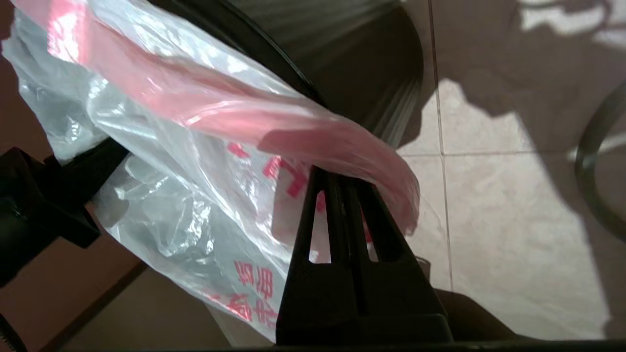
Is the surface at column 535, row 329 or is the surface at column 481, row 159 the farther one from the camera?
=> the surface at column 535, row 329
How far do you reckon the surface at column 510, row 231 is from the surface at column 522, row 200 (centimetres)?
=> 5.5 cm
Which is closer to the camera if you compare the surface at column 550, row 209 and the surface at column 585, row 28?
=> the surface at column 585, row 28
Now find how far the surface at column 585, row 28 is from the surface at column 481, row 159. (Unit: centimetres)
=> 16.2 cm
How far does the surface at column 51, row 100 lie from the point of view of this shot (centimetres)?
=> 19.5 cm
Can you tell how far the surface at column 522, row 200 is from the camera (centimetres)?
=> 39.9 cm
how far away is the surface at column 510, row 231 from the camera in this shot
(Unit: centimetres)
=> 42.9 cm
